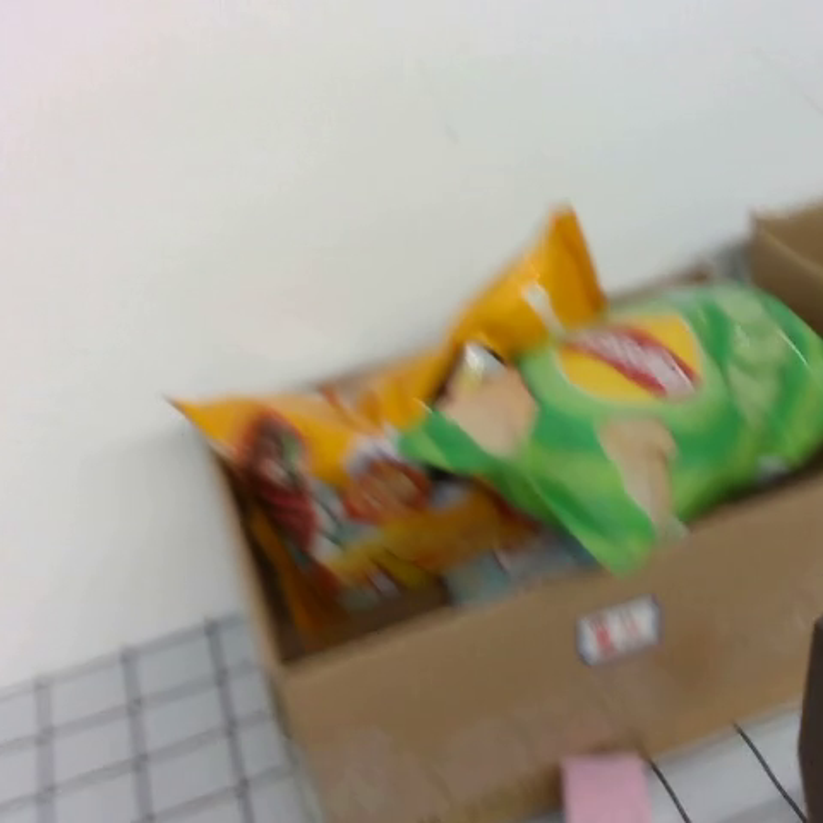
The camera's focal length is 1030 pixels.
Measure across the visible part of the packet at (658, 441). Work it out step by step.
Actual size ≈ 10.1 cm
Edge pixels: (588, 326), (702, 511)
Size in the image = √((702 - 588)² + (511 - 326)²) = 217 px
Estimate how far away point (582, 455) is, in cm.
41.5
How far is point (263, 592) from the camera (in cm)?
51.7
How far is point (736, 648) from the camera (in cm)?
48.9
